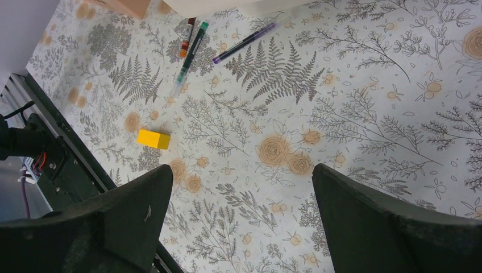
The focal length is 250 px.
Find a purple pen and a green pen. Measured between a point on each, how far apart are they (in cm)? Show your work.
Purple pen: pixel (268, 28), depth ≈ 37.3 cm
Green pen: pixel (179, 82), depth ≈ 43.2 cm
Difference in the image plane ≈ 16.6 cm
Depth difference = 43.2 - 37.3 = 5.9 cm
Straight-line distance = sqrt(difference in the image plane^2 + depth difference^2) = sqrt(16.6^2 + 5.9^2) = 17.6 cm
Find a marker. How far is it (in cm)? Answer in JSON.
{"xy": [186, 37], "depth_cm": 43.7}
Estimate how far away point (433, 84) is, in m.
0.28
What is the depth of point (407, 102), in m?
0.29
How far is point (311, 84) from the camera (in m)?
0.34
